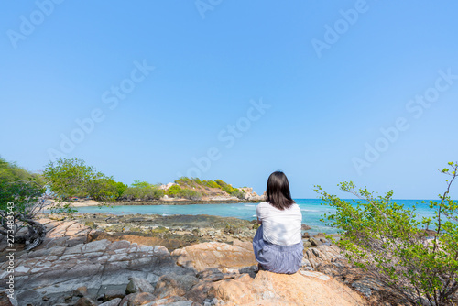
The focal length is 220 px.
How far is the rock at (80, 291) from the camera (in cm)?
505.9
